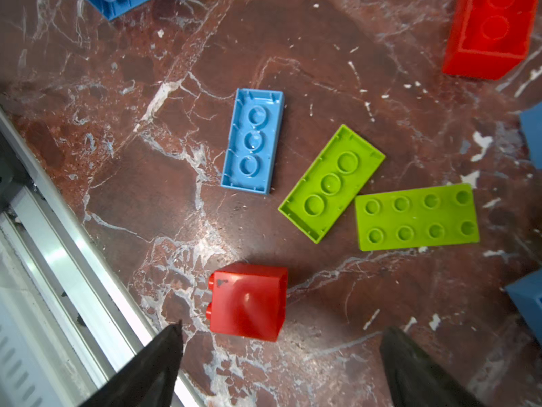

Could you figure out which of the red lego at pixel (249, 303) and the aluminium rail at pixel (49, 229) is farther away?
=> the aluminium rail
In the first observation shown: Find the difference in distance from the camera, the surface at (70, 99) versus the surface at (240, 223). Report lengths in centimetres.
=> approximately 4.2 cm
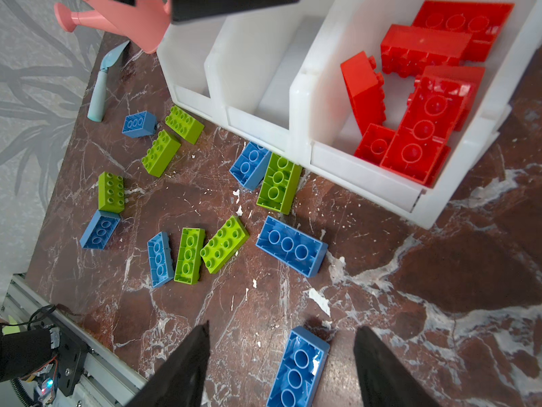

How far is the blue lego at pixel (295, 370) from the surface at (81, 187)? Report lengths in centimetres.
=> approximately 56.7 cm
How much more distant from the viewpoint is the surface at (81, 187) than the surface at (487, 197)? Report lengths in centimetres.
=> approximately 34.7 cm
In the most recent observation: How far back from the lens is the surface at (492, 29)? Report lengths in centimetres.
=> approximately 17.0 cm
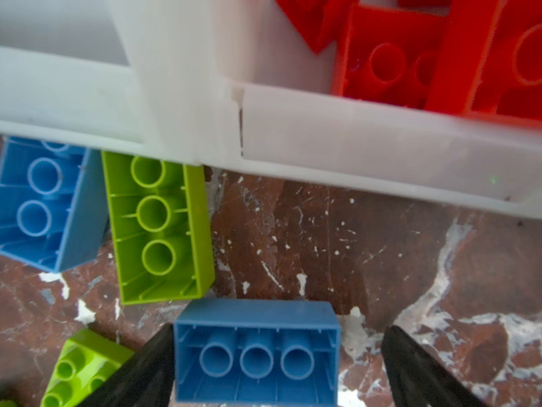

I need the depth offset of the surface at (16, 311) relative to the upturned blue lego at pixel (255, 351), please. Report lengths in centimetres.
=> approximately 2.3 cm
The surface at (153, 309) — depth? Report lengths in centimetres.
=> approximately 11.4 cm
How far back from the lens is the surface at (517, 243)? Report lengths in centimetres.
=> approximately 10.4 cm
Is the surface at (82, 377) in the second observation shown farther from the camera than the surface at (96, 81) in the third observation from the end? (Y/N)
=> Y
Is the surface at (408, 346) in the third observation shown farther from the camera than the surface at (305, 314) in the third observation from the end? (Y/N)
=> N
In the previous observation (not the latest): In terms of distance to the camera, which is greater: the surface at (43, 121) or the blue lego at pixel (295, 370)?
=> the surface at (43, 121)
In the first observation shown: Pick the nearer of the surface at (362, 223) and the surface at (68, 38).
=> the surface at (362, 223)
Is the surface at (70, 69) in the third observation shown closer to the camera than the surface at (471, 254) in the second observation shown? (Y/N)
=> Y
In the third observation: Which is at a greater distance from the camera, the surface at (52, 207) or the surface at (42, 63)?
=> the surface at (52, 207)
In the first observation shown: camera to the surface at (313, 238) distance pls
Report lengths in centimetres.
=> approximately 13.8 cm
